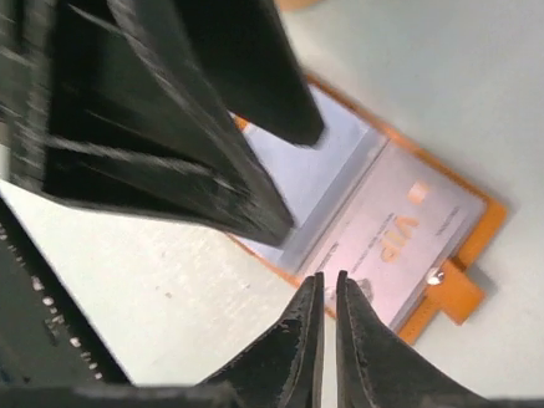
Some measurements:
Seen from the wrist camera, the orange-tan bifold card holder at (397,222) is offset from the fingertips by 1.4 in to the right.
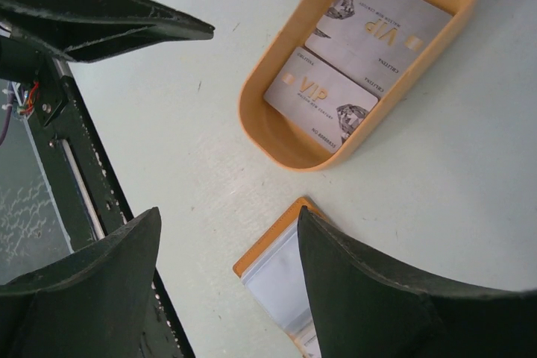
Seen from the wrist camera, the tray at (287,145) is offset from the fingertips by 2.0 in to the right.
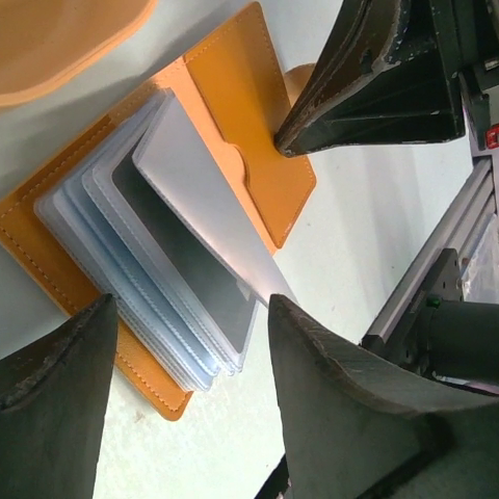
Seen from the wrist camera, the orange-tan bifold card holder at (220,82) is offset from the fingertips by 0.5 in to the right.
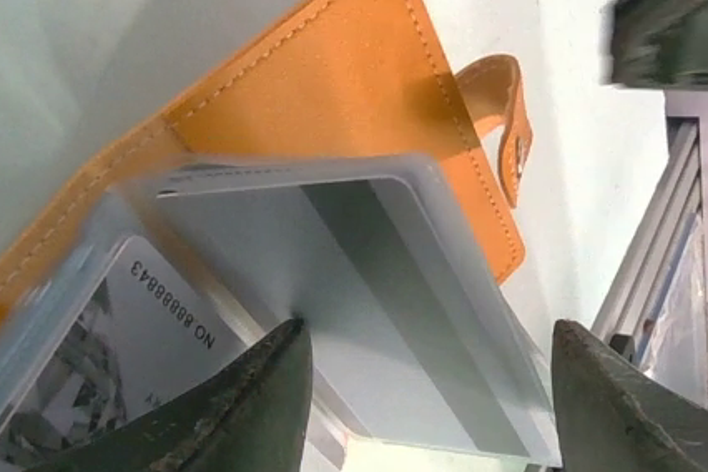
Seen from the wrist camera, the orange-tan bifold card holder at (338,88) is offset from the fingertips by 0.7 in to the left.
